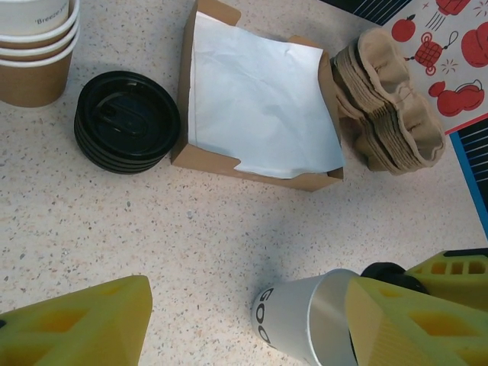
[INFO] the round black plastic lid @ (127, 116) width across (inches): 3.5
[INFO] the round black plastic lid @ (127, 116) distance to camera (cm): 27.6
